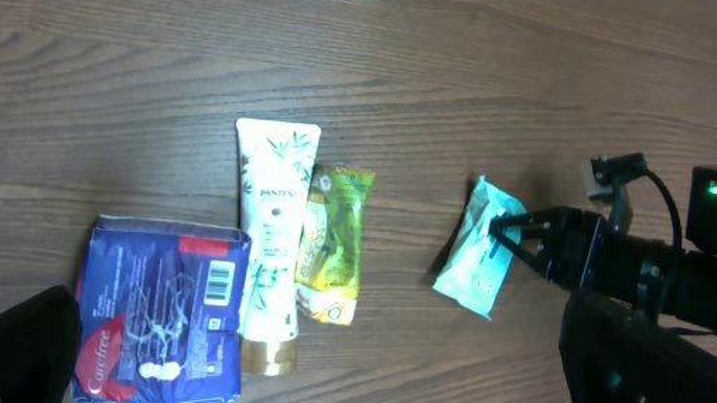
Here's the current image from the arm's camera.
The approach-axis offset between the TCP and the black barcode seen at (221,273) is 203 millimeters.
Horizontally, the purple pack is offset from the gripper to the left.
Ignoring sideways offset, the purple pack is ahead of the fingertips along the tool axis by 188 millimeters.
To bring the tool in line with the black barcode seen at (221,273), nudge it left.
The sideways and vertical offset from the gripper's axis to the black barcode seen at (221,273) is 70 millimeters left and 167 millimeters down.
